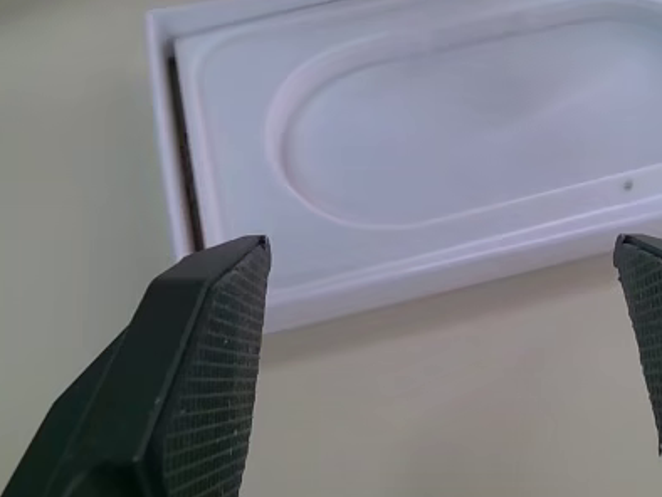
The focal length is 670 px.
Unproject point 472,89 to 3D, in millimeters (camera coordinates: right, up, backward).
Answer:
(42, 47, -192)

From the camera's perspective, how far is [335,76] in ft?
0.631

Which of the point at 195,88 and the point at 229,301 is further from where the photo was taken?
the point at 195,88

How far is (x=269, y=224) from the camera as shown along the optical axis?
0.540 ft

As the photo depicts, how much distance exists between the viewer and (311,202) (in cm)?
17.7

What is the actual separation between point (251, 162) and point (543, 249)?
3.06 inches

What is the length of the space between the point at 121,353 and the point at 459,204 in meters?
0.123

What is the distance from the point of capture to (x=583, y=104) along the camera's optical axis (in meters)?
0.189

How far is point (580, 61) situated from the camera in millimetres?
194

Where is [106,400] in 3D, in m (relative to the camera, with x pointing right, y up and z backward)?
(-0.021, -0.014, -0.064)

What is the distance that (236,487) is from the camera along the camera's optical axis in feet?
0.265

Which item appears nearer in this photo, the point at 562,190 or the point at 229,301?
the point at 229,301

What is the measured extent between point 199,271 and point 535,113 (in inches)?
5.41

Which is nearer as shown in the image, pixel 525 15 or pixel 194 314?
pixel 194 314

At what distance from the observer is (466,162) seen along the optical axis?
0.182 metres

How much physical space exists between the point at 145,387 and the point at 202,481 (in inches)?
0.49

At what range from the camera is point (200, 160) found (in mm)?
171

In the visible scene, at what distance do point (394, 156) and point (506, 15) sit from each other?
5.7 cm

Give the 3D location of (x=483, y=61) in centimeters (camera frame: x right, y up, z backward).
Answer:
(4.6, 5.7, -19.5)

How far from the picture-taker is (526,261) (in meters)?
0.165

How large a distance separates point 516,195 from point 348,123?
0.051 m
